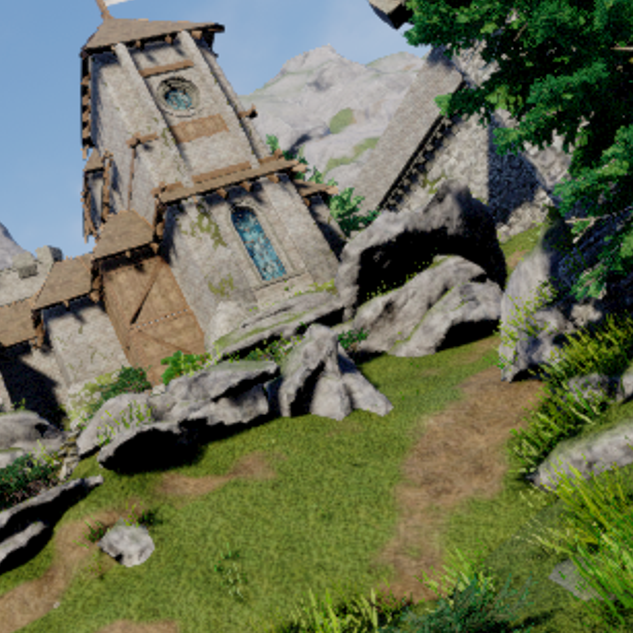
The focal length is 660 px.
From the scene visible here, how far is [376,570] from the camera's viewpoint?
11.5 meters

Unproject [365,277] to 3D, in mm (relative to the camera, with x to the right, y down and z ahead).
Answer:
(1673, -1397, 24989)

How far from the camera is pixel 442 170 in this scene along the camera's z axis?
38072mm

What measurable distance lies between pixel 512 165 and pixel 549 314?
20.4 metres

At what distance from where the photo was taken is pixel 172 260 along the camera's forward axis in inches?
1190

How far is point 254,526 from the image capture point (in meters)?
13.2

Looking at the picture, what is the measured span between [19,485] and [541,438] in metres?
10.9

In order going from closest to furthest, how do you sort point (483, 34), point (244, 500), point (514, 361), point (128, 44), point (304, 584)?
point (483, 34) < point (304, 584) < point (244, 500) < point (514, 361) < point (128, 44)

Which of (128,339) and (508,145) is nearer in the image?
(508,145)

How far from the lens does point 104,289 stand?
1186 inches

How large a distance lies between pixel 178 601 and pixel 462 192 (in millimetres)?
18721

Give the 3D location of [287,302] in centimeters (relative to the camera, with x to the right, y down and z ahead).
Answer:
(-125, -51, 2555)

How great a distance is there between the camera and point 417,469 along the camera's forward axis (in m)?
14.2

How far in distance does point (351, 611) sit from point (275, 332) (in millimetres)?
15008

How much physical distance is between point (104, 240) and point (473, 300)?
56.0 feet

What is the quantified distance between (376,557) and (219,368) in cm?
733

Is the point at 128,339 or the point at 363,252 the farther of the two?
the point at 128,339

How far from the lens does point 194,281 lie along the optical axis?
93.3ft

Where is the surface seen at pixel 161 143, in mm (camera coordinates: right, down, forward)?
(-7133, -7808, 29528)

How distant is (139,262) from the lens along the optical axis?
29.8 metres

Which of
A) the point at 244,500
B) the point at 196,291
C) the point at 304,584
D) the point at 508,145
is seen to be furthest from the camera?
the point at 196,291

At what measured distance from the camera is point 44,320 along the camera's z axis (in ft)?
102

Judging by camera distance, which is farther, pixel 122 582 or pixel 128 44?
pixel 128 44
